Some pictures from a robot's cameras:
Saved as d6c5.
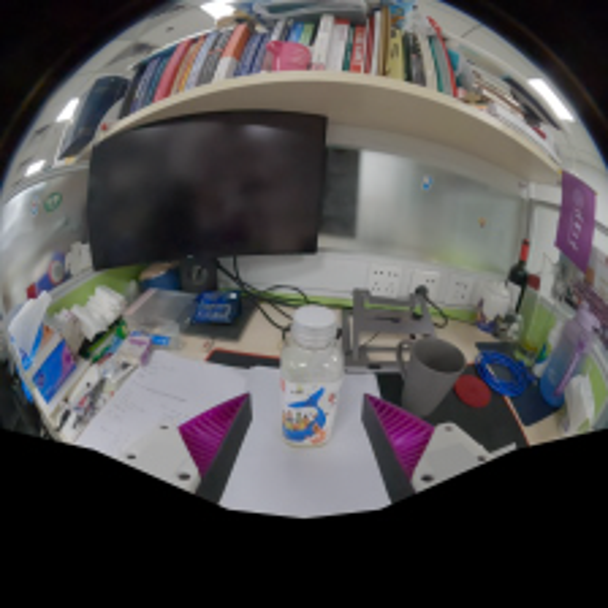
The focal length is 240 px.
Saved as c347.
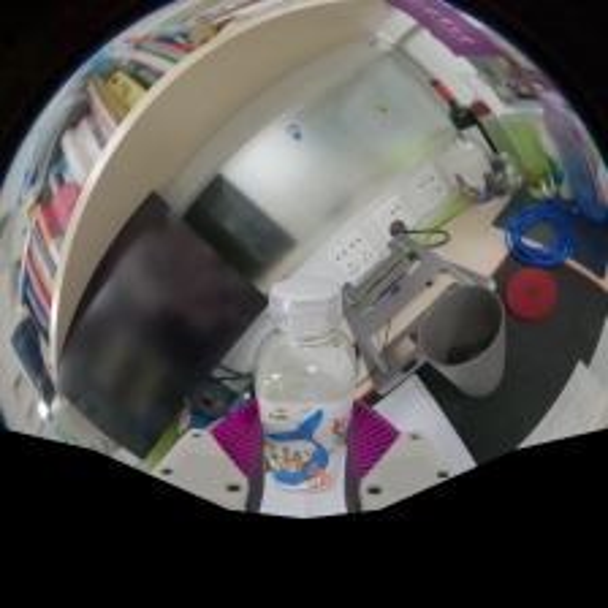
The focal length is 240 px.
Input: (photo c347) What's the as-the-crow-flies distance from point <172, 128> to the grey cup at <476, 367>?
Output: 46.4 cm
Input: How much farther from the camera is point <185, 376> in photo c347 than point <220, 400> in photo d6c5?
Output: 9.8 cm
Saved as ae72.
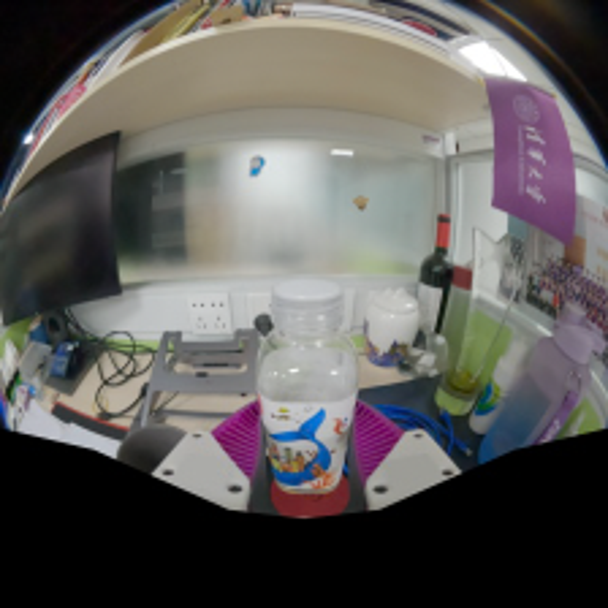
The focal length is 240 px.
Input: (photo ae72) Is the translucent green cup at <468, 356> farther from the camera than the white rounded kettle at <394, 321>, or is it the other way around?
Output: The white rounded kettle
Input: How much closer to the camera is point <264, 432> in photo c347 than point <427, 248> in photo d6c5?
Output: 44.4 cm
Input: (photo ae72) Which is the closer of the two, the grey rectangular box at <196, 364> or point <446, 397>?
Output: Point <446, 397>
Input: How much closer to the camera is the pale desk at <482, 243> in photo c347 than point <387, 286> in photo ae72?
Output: 12.9 cm
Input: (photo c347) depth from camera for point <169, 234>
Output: 35.8 cm
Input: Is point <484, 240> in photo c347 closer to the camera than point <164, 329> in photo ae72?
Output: Yes
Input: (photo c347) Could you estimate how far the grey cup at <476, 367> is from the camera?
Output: 14.3 cm
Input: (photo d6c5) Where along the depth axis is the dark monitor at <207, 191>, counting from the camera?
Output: 40.9 cm
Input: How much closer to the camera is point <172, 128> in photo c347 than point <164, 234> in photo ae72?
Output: 15.0 cm
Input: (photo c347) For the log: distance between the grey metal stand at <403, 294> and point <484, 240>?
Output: 19.4 cm
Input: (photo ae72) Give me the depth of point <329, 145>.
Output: 36.0 cm
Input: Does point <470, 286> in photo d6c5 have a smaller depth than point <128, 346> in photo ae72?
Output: No
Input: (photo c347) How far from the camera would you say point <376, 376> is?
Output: 32.1 cm
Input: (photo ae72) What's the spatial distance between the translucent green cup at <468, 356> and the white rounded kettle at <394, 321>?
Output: 13.0 cm
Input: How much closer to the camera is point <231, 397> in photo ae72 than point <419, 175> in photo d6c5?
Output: 13.6 cm
